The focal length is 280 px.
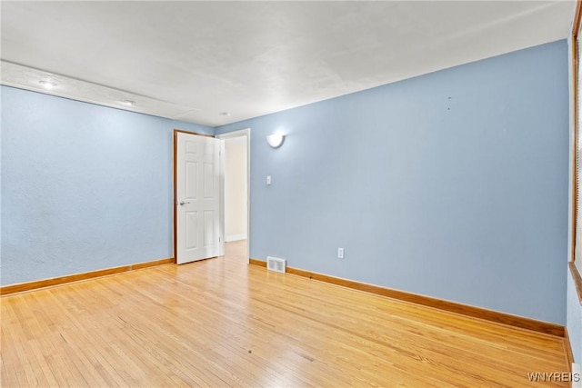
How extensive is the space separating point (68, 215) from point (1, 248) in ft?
2.24

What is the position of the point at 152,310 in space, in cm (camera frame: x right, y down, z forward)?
(-137, 115, 279)

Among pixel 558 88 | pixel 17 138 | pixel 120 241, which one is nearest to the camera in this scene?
pixel 558 88

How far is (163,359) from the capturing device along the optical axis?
198 centimetres

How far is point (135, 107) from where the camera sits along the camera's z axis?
401 centimetres

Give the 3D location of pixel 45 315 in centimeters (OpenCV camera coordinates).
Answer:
(-230, 114, 266)

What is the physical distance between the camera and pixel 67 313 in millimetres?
2709

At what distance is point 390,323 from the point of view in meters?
2.50

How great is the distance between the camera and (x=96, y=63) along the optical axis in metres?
2.61

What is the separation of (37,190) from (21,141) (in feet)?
1.90

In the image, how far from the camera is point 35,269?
335 centimetres

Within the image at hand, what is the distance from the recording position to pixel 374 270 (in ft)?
10.6

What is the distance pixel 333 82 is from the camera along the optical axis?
3.08 meters

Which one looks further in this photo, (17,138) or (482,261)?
(17,138)

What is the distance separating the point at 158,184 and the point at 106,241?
1096mm

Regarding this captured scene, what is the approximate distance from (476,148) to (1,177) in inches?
194

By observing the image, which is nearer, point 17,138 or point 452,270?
point 452,270

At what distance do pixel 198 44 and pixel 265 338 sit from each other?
241 centimetres

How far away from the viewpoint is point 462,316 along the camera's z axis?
2619 mm

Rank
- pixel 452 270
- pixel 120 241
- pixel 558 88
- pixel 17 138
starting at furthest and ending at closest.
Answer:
pixel 120 241
pixel 17 138
pixel 452 270
pixel 558 88

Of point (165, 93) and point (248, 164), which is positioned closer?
point (165, 93)

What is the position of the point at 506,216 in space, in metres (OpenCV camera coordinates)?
(1.86, 0.20, 2.44)

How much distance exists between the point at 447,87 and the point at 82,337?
12.8 ft
